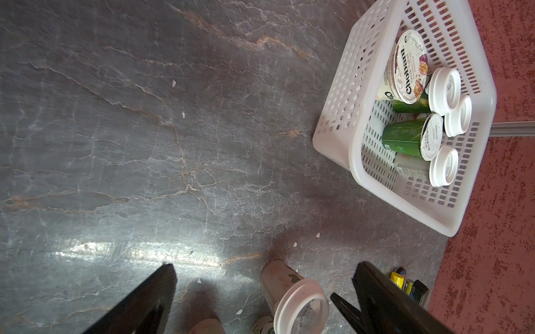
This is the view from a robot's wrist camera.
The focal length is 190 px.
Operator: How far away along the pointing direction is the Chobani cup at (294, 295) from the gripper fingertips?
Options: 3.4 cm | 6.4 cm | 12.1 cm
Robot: 6.4 cm
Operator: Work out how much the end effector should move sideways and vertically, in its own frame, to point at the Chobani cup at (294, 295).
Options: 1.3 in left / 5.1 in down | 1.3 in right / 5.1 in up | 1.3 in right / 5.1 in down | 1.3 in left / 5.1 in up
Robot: 1.3 in right / 5.1 in down
